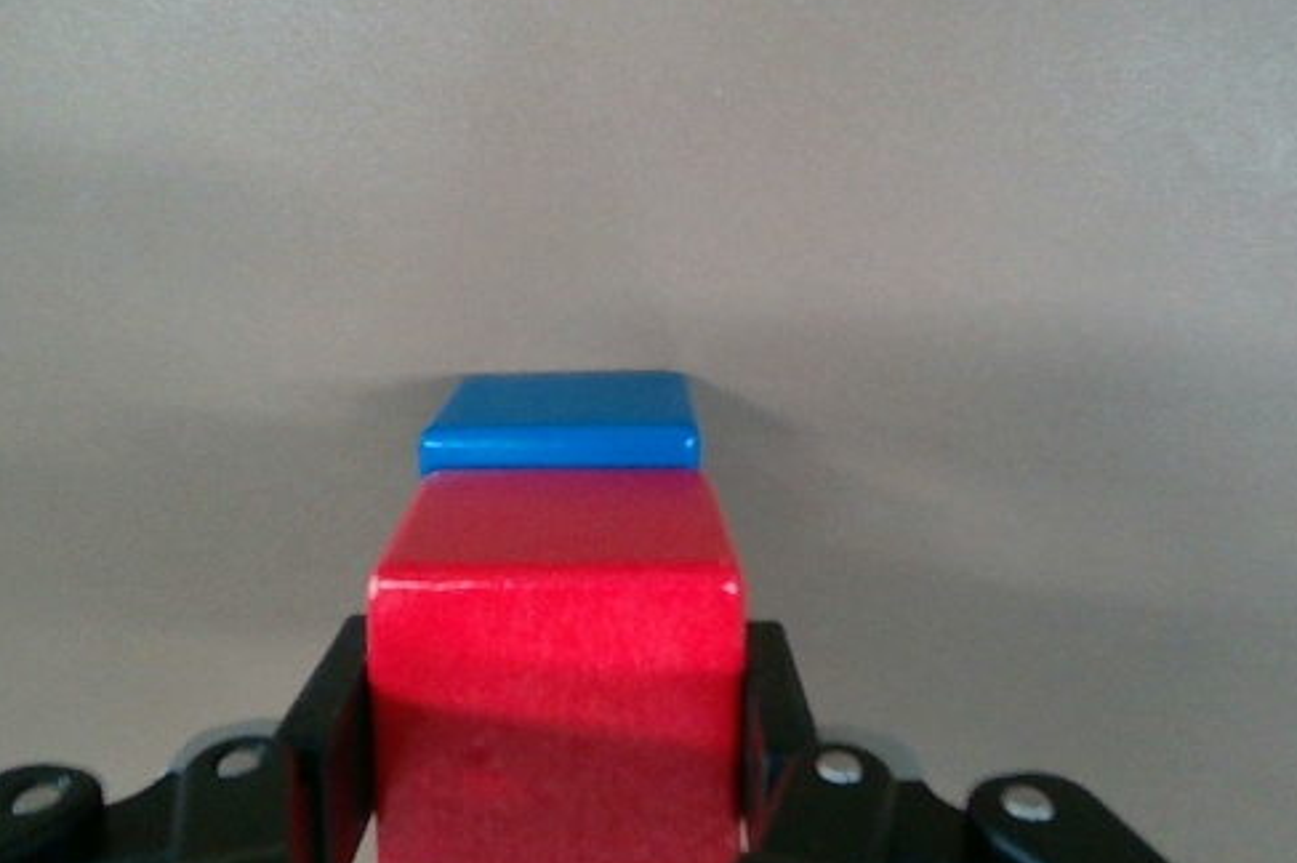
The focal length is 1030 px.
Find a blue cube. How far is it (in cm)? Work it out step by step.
Location: (624, 416)
Opposite edges: (428, 425), (692, 418)
Size in pixels = sqrt((692 - 428)^2 + (425 - 418)^2) = 264 px
Physical size ≈ 4.8 cm
Distance = focal length * physical size / size in pixels = 1030 * 4.8 / 264 = 18.7 cm
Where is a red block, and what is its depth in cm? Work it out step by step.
Location: (555, 611)
Opposite edges: (374, 692), (739, 692)
Size in pixels = 739 - 374 = 365 px
Physical size ≈ 4.9 cm
Distance = focal length * physical size / size in pixels = 1030 * 4.9 / 365 = 13.8 cm
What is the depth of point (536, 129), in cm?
22.0
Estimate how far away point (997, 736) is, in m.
0.24
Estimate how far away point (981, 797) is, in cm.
10.9
